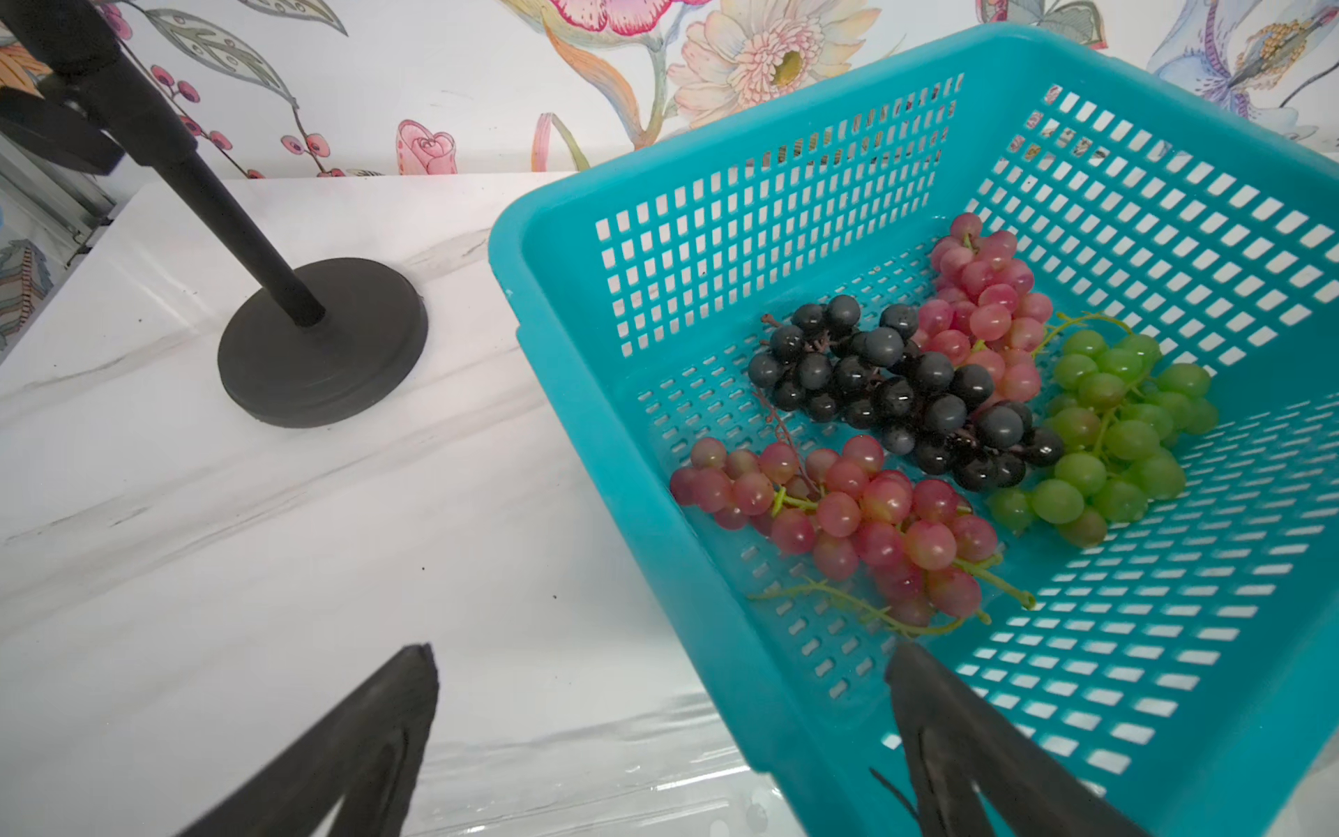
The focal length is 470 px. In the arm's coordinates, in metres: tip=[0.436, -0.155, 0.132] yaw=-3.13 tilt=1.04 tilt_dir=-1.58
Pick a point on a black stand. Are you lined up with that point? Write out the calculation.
Black stand: pixel (323, 341)
Where the gripper would land if lowered straight down: (658, 702)
Gap right in the image: about -0.188 m
Gap up in the image: about 0.164 m
Image right, in the arm's axes = (cos(yaw), sin(yaw)) = (cos(-3.13), sin(-3.13)) = (-1.000, -0.012)
Image up, in the arm's axes = (-sin(yaw), cos(yaw)) = (0.012, -1.000)
Move = gap right * image right + gap up * image up = -0.188 * (-1.000, -0.012) + 0.164 * (0.012, -1.000) = (0.190, -0.162) m
Goal = tip + move = (0.436, -0.155) + (0.190, -0.162) = (0.626, -0.317) m
Length of the move = sqrt(0.190^2 + (-0.162)^2) = 0.250 m
Lined up (within 0.02 m)? 0.250 >= 0.02, so no
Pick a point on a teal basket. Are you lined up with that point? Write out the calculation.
Teal basket: pixel (1164, 672)
Where the gripper would land if lowered straight down: (658, 702)
Gap right in the image: about 0.142 m
Gap up in the image: about 0.002 m
Image right, in the arm's axes = (cos(yaw), sin(yaw)) = (cos(-3.13), sin(-3.13)) = (-1.000, -0.012)
Image up, in the arm's axes = (-sin(yaw), cos(yaw)) = (0.012, -1.000)
Move = gap right * image right + gap up * image up = 0.142 * (-1.000, -0.012) + 0.002 * (0.012, -1.000) = (-0.142, -0.004) m
Goal = tip + move = (0.436, -0.155) + (-0.142, -0.004) = (0.294, -0.159) m
Length of the move = sqrt((-0.142)^2 + (-0.004)^2) = 0.142 m
Lined up (within 0.02 m)? 0.142 >= 0.02, so no
